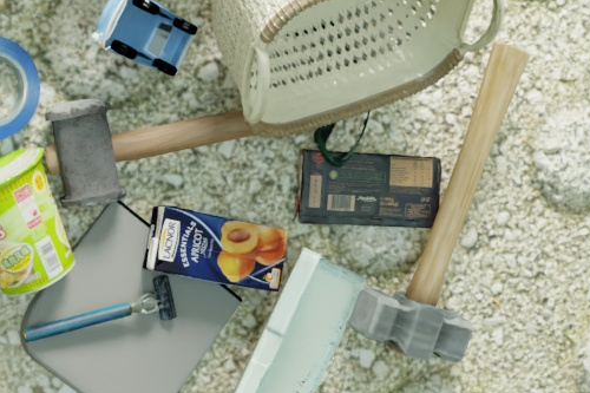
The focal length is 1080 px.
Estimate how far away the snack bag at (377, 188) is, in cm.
108.4
